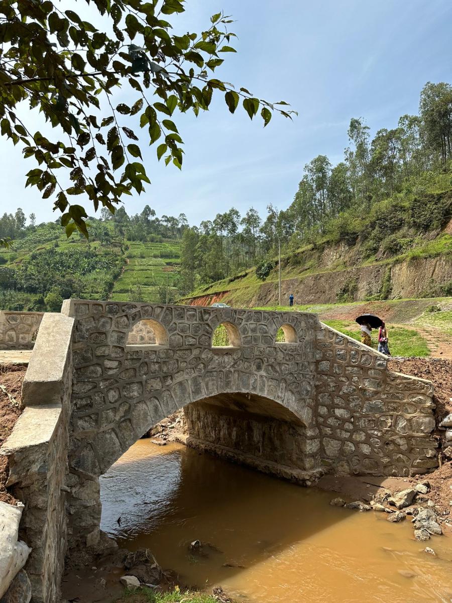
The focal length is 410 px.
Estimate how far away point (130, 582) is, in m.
4.871
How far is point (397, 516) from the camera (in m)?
7.418
